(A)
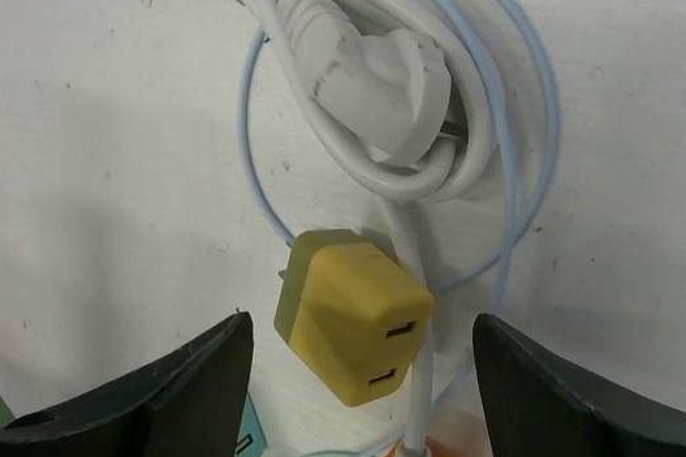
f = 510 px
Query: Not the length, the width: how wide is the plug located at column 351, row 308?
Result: 5.4 cm
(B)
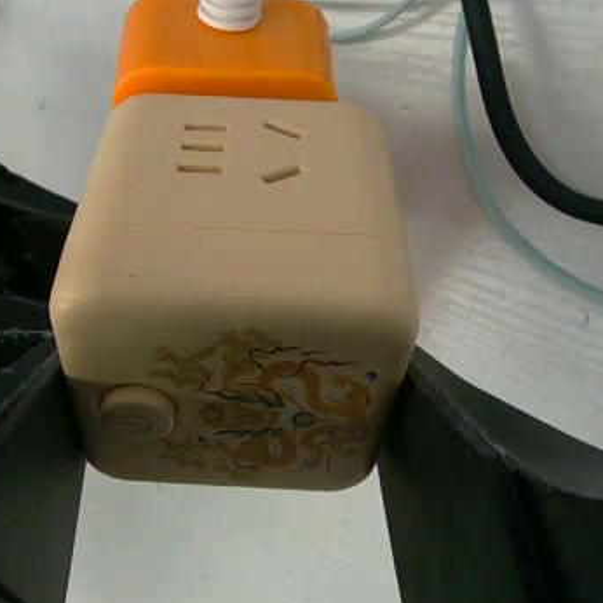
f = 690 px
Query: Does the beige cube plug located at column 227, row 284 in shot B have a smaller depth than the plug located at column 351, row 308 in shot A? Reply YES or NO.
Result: YES
